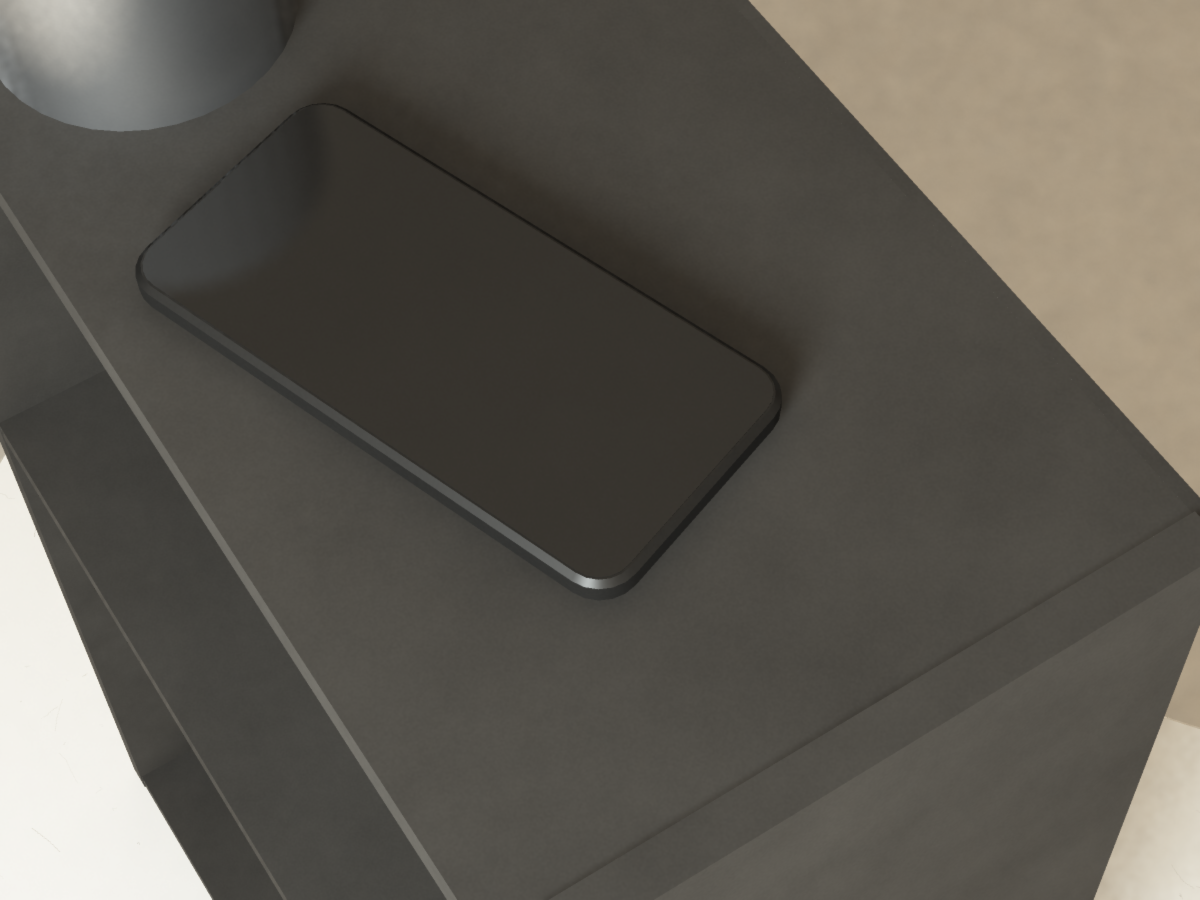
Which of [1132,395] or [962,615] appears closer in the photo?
[962,615]

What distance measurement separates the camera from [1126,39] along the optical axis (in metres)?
2.703

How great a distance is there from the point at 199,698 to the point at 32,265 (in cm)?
16.8

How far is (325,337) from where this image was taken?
57.4 cm

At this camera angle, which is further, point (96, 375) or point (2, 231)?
point (96, 375)

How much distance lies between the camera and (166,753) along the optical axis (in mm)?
1217

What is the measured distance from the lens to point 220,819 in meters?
1.208

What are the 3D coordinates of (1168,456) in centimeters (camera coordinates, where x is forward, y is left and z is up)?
(241.4, -55.2, -0.6)

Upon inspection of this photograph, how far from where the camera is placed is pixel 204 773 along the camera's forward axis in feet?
4.006

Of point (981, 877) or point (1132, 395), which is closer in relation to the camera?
point (981, 877)

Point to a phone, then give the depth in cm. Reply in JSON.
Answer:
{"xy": [463, 347], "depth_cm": 57.2}

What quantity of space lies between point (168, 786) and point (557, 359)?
2.308ft

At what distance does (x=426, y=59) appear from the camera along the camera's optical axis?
63.0 cm

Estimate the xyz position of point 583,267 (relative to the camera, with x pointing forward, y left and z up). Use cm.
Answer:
(58.4, 0.4, 4.3)

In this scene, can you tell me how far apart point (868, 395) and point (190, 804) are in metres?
0.715

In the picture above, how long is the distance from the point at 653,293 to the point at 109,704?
643 mm

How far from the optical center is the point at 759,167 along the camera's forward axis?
61.0 cm

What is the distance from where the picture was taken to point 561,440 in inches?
21.96
